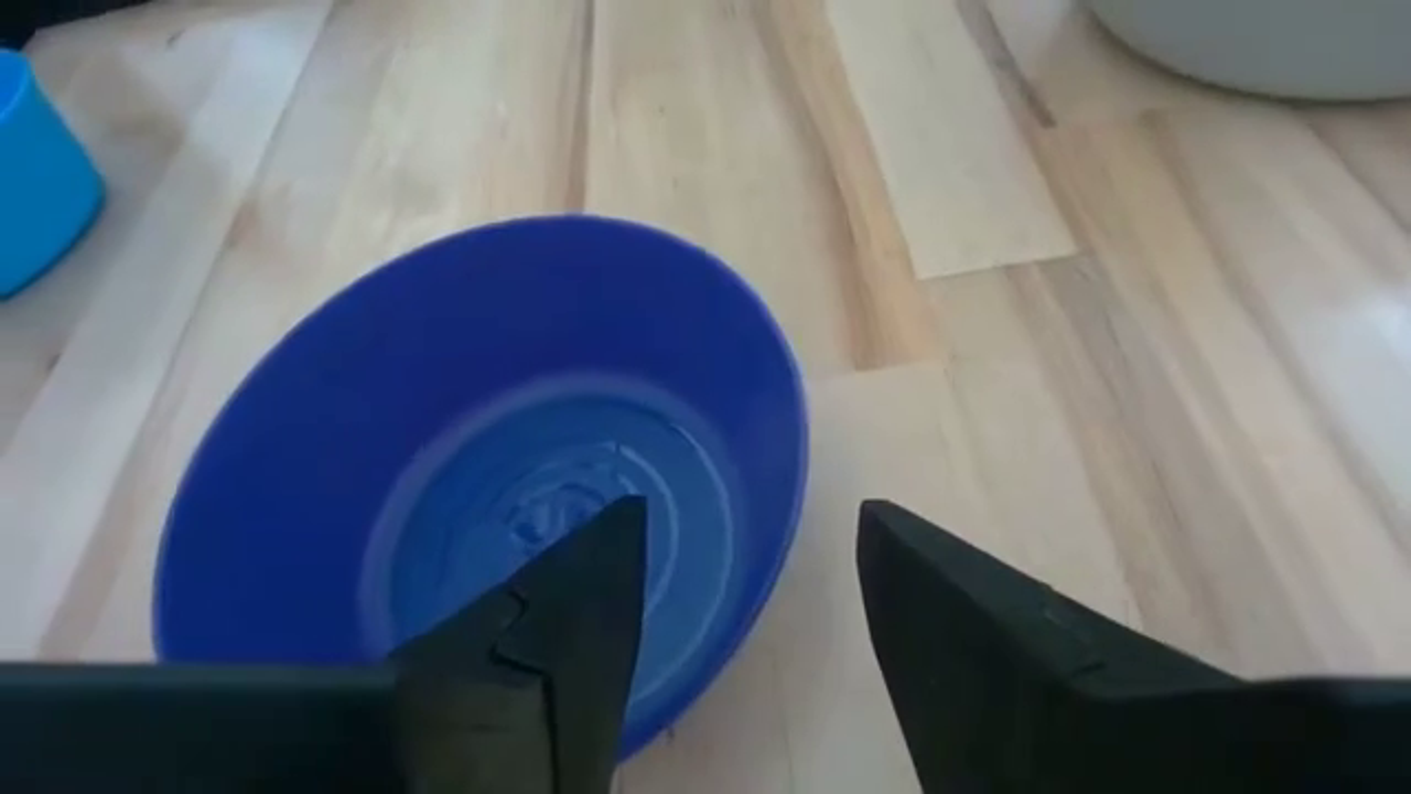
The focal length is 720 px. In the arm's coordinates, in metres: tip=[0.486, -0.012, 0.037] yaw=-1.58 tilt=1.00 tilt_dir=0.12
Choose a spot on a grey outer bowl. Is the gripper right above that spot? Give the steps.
Grey outer bowl: pixel (1286, 47)
Going straight down, the gripper lands at: (795, 627)
Offset right in the picture ≈ 0.134 m
Offset up in the picture ≈ 0.127 m
Picture right, in the arm's axes = (cos(yaw), sin(yaw)) = (cos(-1.58), sin(-1.58)) = (-0.009, -1.000)
Picture up, in the arm's axes = (-sin(yaw), cos(yaw)) = (1.000, -0.009)
Move = offset right * picture right + offset up * picture up = 0.134 * (-0.009, -1.000) + 0.127 * (1.000, -0.009) = (0.126, -0.135) m
Target = tip + move = (0.486, -0.012) + (0.126, -0.135) = (0.612, -0.147) m
Distance to move = sqrt(0.126^2 + (-0.135)^2) = 0.185 m
Lined up (within 0.02 m)? 0.185 >= 0.02, so no
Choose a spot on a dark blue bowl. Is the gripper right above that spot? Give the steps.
Dark blue bowl: pixel (545, 371)
Going straight down, the gripper lands at: (795, 627)
Offset right in the picture ≈ -0.057 m
Offset up in the picture ≈ 0.063 m
Picture right, in the arm's axes = (cos(yaw), sin(yaw)) = (cos(-1.58), sin(-1.58)) = (-0.009, -1.000)
Picture up, in the arm's axes = (-sin(yaw), cos(yaw)) = (1.000, -0.009)
Move = offset right * picture right + offset up * picture up = -0.057 * (-0.009, -1.000) + 0.063 * (1.000, -0.009) = (0.064, 0.056) m
Target = tip + move = (0.486, -0.012) + (0.064, 0.056) = (0.550, 0.044) m
Distance to move = sqrt(0.064^2 + 0.056^2) = 0.085 m
Lined up (within 0.02 m)? 0.085 >= 0.02, so no
